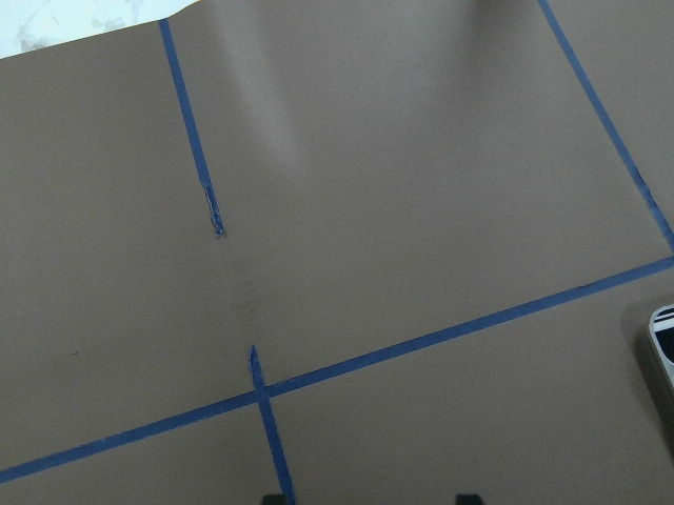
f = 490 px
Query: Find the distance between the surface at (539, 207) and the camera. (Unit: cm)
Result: Close to 46.4 cm.
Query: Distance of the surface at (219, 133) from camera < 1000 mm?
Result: Yep.
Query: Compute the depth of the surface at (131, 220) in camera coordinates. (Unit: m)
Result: 0.457 m.
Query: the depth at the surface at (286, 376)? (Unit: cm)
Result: Estimated at 41.9 cm.
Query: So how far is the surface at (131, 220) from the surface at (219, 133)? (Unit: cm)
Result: Somewhere around 11.9 cm.
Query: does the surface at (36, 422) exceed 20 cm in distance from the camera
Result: Yep.
